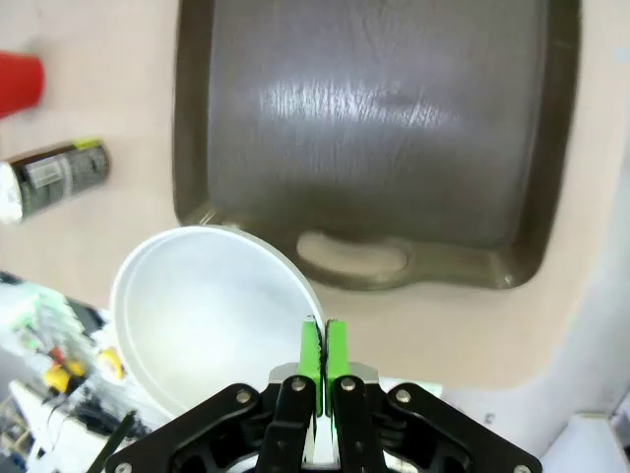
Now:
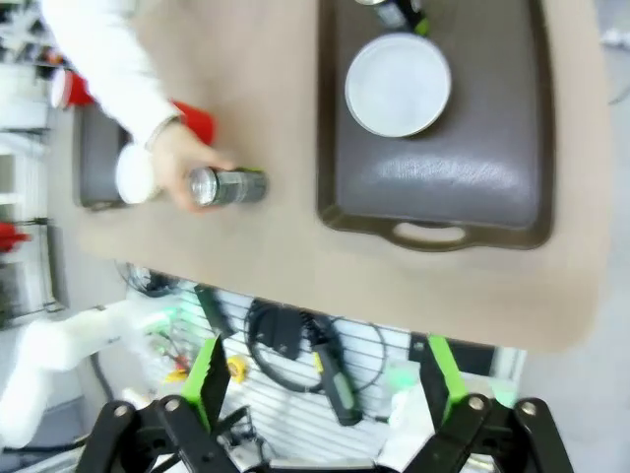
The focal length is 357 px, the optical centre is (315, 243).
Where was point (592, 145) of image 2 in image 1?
[602, 147]
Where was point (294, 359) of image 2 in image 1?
hidden
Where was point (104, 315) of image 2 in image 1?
out of view
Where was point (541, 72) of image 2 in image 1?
[553, 29]
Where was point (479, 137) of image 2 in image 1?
[446, 110]
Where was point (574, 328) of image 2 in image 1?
[533, 368]
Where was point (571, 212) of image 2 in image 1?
[559, 234]
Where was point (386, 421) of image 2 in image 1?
hidden
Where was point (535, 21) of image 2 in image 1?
out of view
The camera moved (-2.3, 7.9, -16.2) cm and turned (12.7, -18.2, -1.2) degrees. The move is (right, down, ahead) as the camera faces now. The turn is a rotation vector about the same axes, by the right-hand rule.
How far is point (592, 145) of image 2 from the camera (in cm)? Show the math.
Same point in image 1: (602, 147)
Lens distortion: too large to triangulate
Estimated depth ≈ 30.3 cm
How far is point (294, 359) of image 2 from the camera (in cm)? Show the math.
Same point in image 1: hidden, so can't triangulate
Estimated depth ≈ 71.5 cm
